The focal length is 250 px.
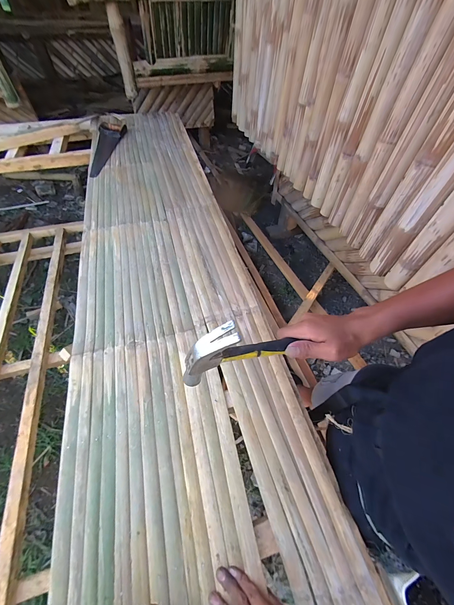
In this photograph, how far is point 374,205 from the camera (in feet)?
2.49

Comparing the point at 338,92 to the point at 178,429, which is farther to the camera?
the point at 338,92

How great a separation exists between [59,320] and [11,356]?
310mm

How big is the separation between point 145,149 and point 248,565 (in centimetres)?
149.5

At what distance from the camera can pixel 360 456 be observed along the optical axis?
15.30 inches

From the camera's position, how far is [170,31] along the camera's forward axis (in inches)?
73.24

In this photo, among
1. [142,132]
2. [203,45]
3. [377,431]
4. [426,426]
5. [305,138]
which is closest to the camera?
[426,426]

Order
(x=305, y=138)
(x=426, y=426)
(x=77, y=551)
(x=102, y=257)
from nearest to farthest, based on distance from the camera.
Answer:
(x=426, y=426) < (x=77, y=551) < (x=102, y=257) < (x=305, y=138)

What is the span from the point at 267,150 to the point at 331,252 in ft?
2.17

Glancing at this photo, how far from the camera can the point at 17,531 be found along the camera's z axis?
0.75m

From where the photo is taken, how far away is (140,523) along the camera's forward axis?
40.6cm

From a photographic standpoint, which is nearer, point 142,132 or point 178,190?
point 178,190

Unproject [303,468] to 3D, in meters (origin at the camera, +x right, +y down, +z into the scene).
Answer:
(0.137, 0.298, 0.445)

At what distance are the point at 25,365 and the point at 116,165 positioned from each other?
963 mm

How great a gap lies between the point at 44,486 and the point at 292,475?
120.5 centimetres

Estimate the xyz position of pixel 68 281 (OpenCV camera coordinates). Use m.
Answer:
(-1.129, -0.152, 1.764)

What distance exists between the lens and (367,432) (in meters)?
0.37

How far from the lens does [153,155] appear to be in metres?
1.20

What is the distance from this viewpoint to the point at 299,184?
1.07 metres

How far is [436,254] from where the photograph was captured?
618 millimetres

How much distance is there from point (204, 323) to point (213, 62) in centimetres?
254.1

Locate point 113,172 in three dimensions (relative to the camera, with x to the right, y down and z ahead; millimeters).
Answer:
(-487, -557, 1062)
